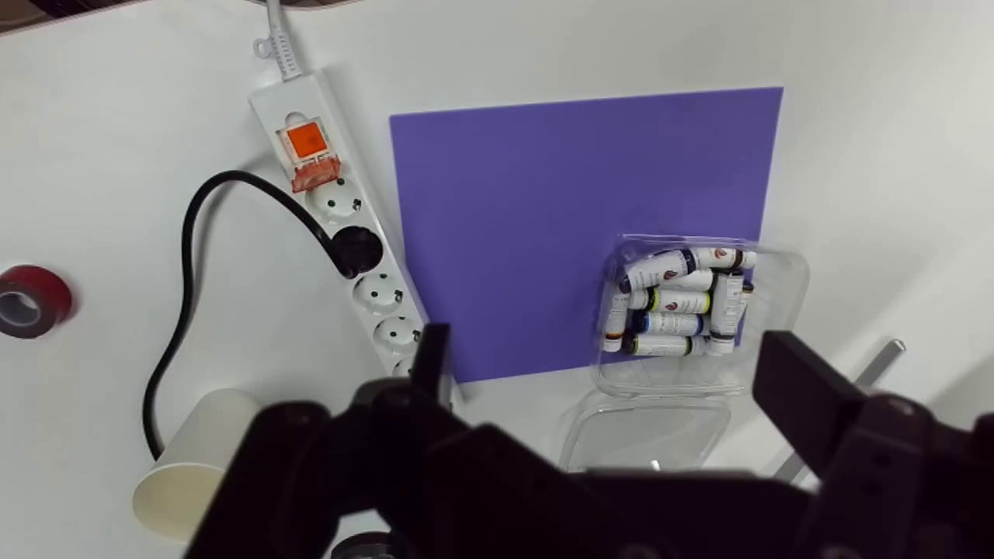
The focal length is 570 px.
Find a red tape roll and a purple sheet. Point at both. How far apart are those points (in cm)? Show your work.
Red tape roll: at (54, 295), depth ≈ 43.5 cm
Purple sheet: at (505, 234), depth ≈ 49.1 cm
Gap in the image plane ≈ 34.8 cm
Depth gap = 49.1 - 43.5 = 5.6 cm
Total distance = √(gap in the image plane² + depth gap²) = √(34.8² + 5.6²) = 35.2 cm
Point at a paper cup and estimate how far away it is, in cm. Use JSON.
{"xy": [206, 435], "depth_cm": 45.0}
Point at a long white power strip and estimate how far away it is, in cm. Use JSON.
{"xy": [387, 272], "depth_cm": 45.3}
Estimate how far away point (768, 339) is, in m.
0.155
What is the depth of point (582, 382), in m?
0.581
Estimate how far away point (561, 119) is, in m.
0.455
